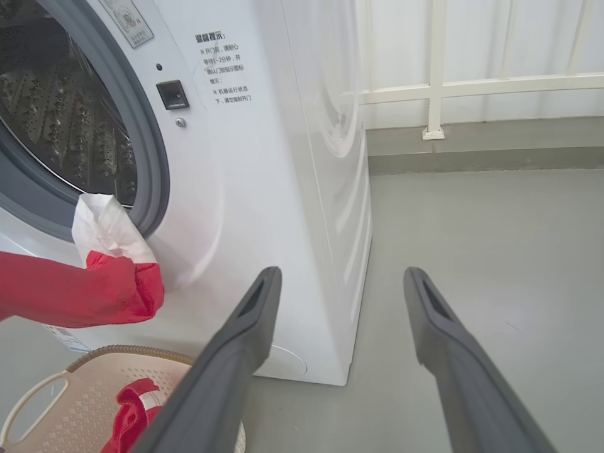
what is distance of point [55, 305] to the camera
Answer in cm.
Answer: 26.7 cm
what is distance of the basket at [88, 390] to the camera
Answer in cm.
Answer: 49.6 cm
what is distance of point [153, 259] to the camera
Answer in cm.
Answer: 38.0 cm
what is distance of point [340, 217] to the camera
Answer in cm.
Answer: 43.0 cm
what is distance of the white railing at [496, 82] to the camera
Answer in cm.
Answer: 97.8 cm
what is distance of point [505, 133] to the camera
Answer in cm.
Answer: 103.0 cm
